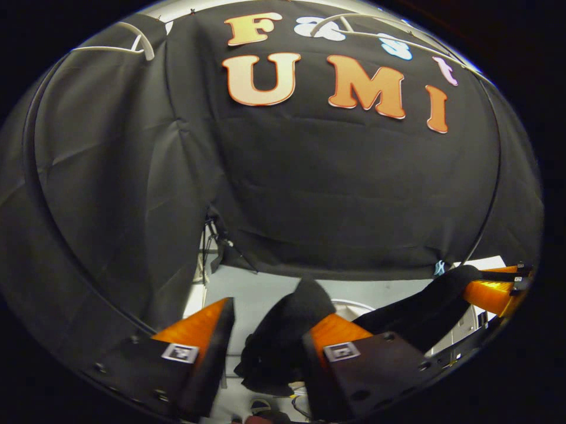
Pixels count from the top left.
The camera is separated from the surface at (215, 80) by 60.2 centimetres.
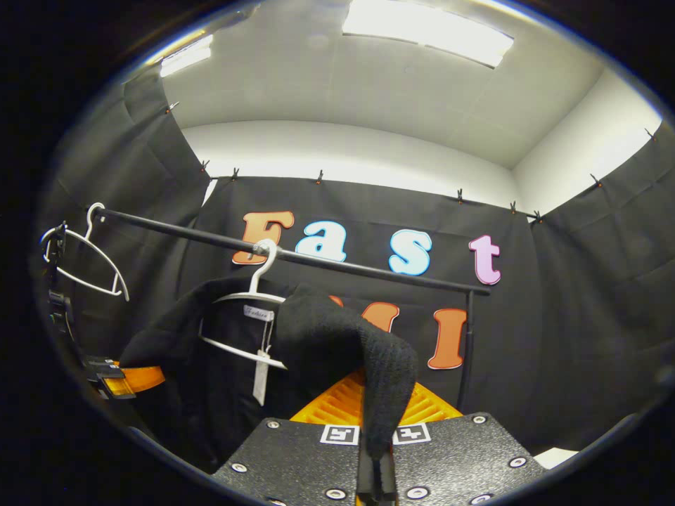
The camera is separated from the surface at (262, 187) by 126.6 centimetres.
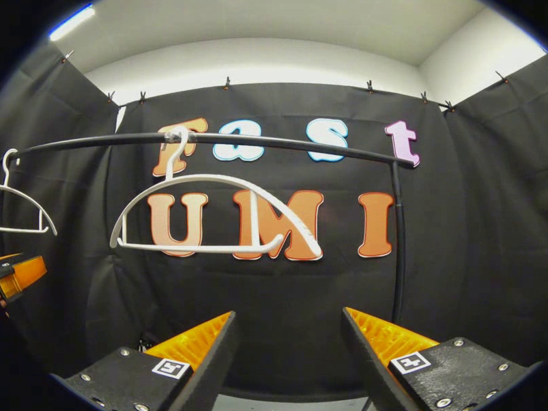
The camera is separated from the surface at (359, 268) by 82.7 centimetres.
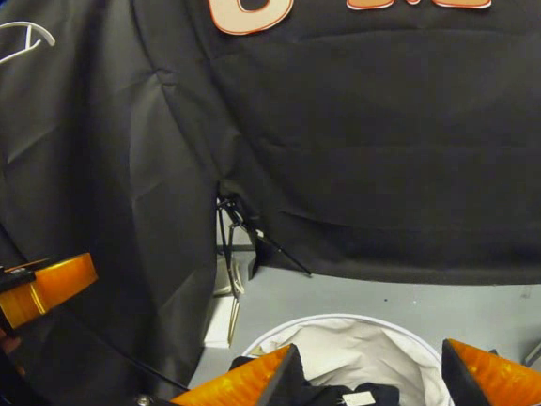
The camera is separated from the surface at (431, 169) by 75.3 centimetres.
